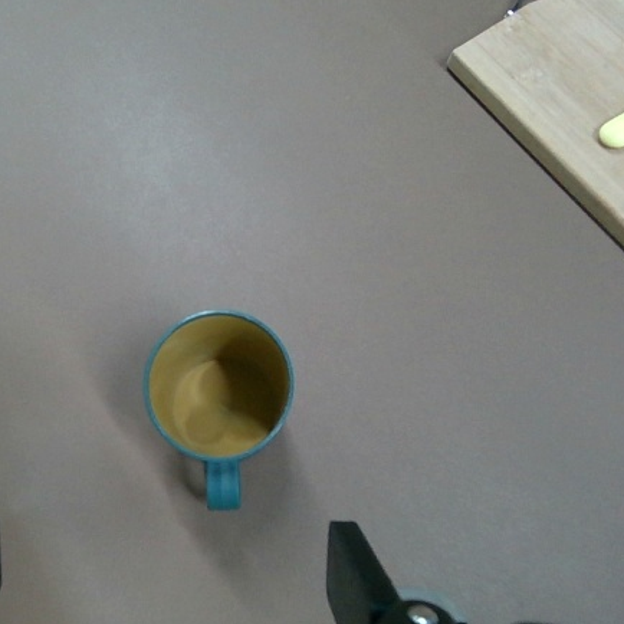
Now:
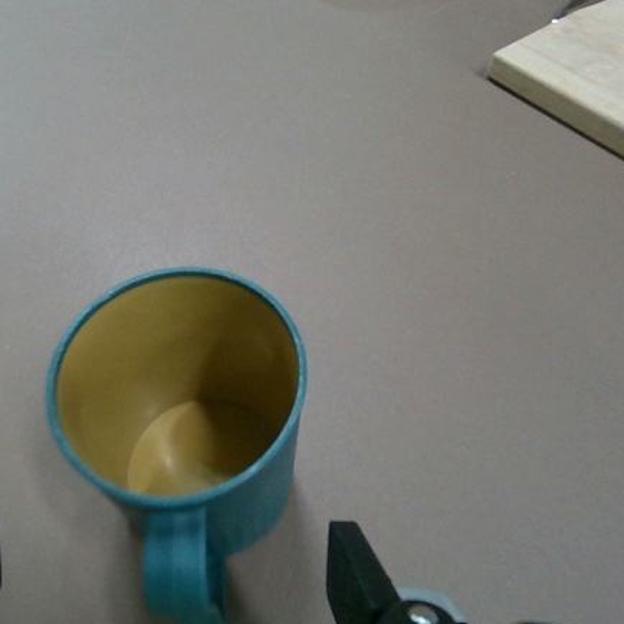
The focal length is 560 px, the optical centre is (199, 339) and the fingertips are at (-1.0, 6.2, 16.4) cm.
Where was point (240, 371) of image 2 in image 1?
[248, 351]
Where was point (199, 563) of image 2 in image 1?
[235, 486]
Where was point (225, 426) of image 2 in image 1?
[235, 378]
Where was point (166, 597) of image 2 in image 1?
[219, 503]
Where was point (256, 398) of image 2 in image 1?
[259, 366]
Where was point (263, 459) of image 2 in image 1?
[270, 436]
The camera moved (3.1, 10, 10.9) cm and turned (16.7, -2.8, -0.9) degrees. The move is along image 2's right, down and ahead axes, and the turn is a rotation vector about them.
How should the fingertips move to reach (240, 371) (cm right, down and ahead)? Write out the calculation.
Match in image 1: (248, 351)
Lens distortion: small
Without the rotation = (248, 351) rotated by (-16.7, 2.8, 0.9) degrees = (278, 522)
Disparity in y = 522 − 371 = 151 px
Pixels from centre = 522 − 339 = 183 px
Depth = (focal length × move down − pixels from centre × move ahead) ÷ disparity = (560 × 10 − 183 × 10.9) ÷ 151 = (5600 − 1994.7) ÷ 151 = 3605.3 ÷ 151 = 23.9 cm
Right of the camera = (x − centre x) × depth ÷ focal length = (240 − 199) × 23.9 ÷ 560 = 1.7 cm
Down from the camera = (y − centre y) × depth ÷ focal length = (371 − 339) × 23.9 ÷ 560 = 1.4 cm
Offset = (right, down, depth) − fingertips = (1.7, 1.4, 23.9) − (-1.0, 6.2, 16.4) = (2.7, -4.8, 7.5) cm
Between the fingers? no
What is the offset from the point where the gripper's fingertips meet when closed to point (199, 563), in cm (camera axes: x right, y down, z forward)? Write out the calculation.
Match in image 1: (235, 486)
Lens distortion: small
Without the rotation = (235, 486) rotated by (-16.7, 2.8, 0.9) degrees = (265, 683)
Disparity in y = 683 − 563 = 120 px
Pixels from centre = 683 − 339 = 344 px
Depth = (focal length × move down − pixels from centre × move ahead) ÷ disparity = (560 × 10 − 344 × 10.9) ÷ 120 = (5600 − 3749.6) ÷ 120 = 1850.4 ÷ 120 = 15.4 cm
Right of the camera = (x − centre x) × depth ÷ focal length = (199 − 199) × 15.4 ÷ 560 = 0.0 cm
Down from the camera = (y − centre y) × depth ÷ focal length = (563 − 339) × 15.4 ÷ 560 = 6.2 cm
Offset = (right, down, depth) − fingertips = (0.0, 6.2, 15.4) − (-1.0, 6.2, 16.4) = (1.0, 0.0, -1.0) cm
Between the fingers? yes
